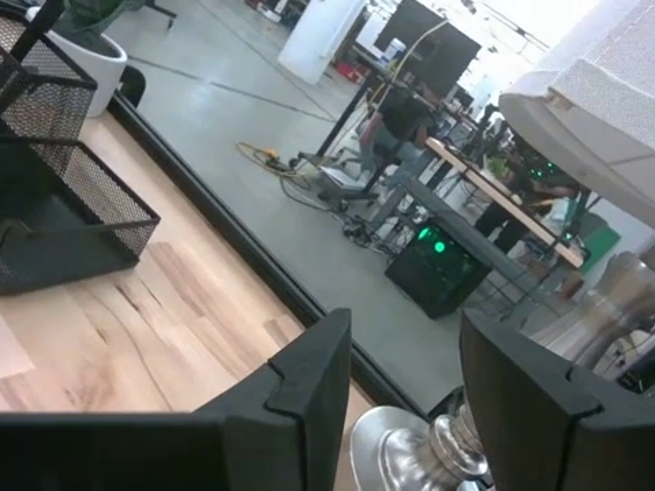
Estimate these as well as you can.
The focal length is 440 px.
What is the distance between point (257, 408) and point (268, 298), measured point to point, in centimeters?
39.3 centimeters
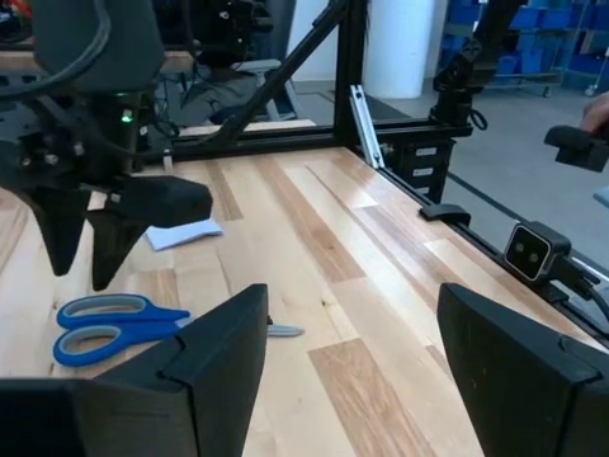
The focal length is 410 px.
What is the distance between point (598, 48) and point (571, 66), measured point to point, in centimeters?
36.9 centimeters
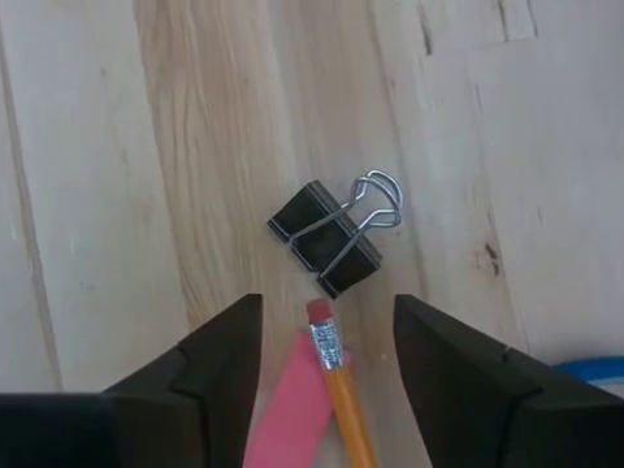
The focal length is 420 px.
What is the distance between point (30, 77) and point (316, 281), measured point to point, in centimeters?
11.5 centimeters
